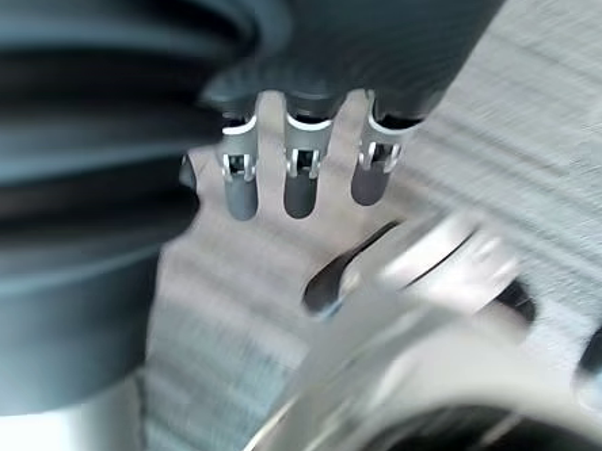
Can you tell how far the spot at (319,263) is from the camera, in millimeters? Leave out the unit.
630
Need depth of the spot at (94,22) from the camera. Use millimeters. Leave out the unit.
46
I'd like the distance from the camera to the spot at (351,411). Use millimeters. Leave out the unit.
157
